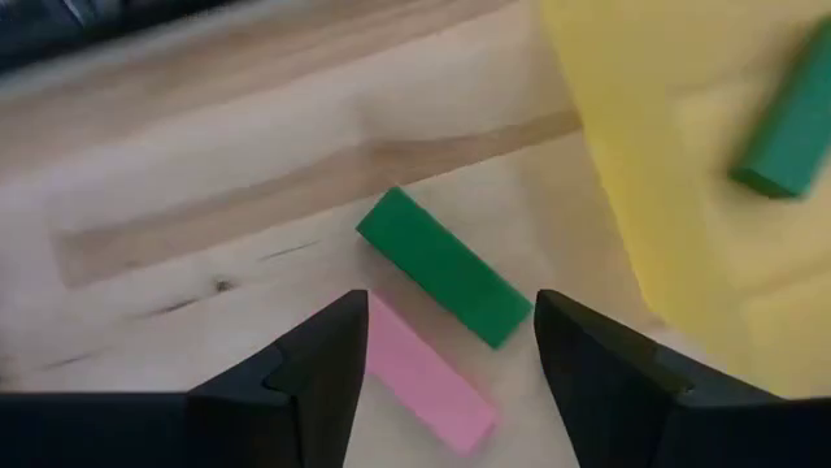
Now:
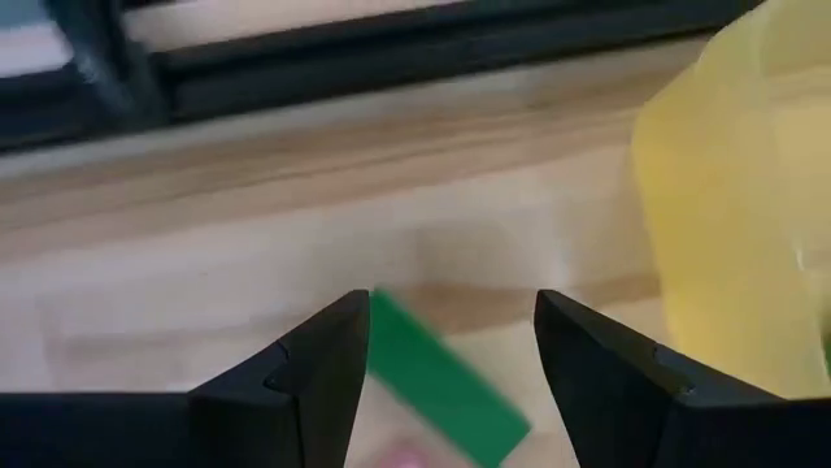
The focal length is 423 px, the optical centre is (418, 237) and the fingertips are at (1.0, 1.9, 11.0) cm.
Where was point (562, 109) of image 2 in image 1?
out of view
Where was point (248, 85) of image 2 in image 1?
out of view
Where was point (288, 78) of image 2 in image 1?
out of view
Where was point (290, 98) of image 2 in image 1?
out of view
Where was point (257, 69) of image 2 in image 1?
out of view
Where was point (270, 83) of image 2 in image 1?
out of view
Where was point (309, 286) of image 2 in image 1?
[274, 158]
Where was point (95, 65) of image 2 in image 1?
out of view
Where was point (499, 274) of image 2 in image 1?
[439, 126]
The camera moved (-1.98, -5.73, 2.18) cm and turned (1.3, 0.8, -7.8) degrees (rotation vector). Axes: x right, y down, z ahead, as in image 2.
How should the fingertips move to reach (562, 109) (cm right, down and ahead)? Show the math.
Same point in image 1: out of view, so can't triangulate
Depth ≈ 16.3 cm
Right of the camera = (x − centre x) × depth / focal length = (562 − 418) × 16.3 / 423 = 5.5 cm
Down from the camera = (y − centre y) × depth / focal length = (109 − 237) × 16.3 / 423 = -4.9 cm
Offset = (right, down, depth) − fingertips = (5.5, -4.9, 16.3) − (1.0, 1.9, 11.0) = (4.5, -6.8, 5.3) cm
Between the fingers? no
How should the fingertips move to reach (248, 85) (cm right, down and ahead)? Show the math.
Same point in image 1: out of view, so can't triangulate
Depth ≈ 15.6 cm
Right of the camera = (x − centre x) × depth / focal length = (248 − 418) × 15.6 / 423 = -6.3 cm
Down from the camera = (y − centre y) × depth / focal length = (85 − 237) × 15.6 / 423 = -5.6 cm
Offset = (right, down, depth) − fingertips = (-6.3, -5.6, 15.6) − (1.0, 1.9, 11.0) = (-7.3, -7.5, 4.6) cm
Between the fingers? no
